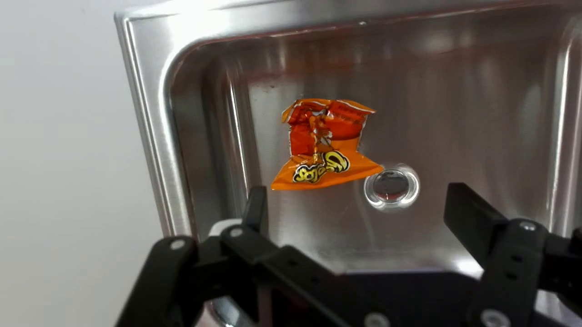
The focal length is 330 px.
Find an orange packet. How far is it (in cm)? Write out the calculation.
Pixel: (326, 164)
Opposite edges: (324, 99), (327, 186)
Size in pixels = √((327 - 324)² + (186 - 99)²) = 87 px
Actual size ≈ 9.6 cm
Depth = focal length · actual size / size in pixels = 330 · 9.6 / 87 = 36.4 cm
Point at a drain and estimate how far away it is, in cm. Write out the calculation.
Pixel: (391, 186)
Opposite edges: (365, 194), (418, 180)
Size in pixels = √((418 - 365)² + (194 - 180)²) = 55 px
Actual size ≈ 6.5 cm
Depth = focal length · actual size / size in pixels = 330 · 6.5 / 55 = 39.0 cm
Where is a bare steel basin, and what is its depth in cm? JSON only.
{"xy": [464, 68], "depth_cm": 36.0}
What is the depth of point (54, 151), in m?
0.32
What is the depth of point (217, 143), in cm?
37.5
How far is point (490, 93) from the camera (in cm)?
36.3
